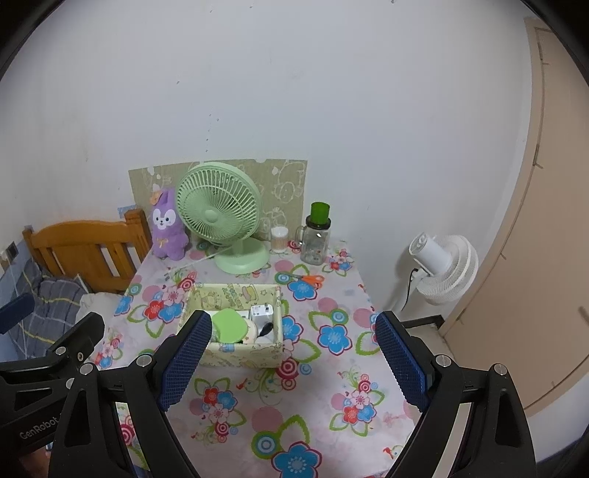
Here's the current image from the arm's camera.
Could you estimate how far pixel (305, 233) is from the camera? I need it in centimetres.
65.5 cm
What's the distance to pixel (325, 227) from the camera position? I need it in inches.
24.5 in
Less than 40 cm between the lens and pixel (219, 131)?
no
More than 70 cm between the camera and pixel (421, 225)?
yes
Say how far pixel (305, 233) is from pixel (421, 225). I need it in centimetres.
52.7 cm
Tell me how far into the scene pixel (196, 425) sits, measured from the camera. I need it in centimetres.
29.9 cm
